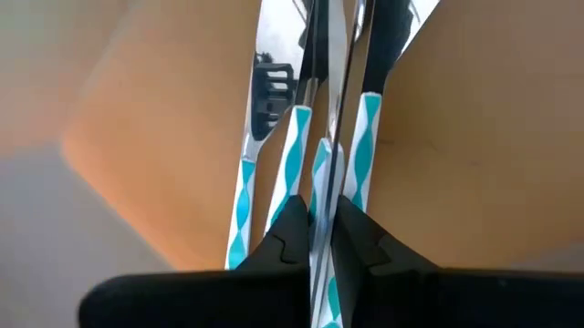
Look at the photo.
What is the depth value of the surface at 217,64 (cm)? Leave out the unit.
12.0

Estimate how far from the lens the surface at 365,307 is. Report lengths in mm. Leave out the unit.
64

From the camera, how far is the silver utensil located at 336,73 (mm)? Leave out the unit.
103

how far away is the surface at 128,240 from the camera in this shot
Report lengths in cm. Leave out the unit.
18.9

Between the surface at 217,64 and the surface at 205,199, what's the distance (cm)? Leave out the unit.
6.8

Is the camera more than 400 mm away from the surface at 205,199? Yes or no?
no

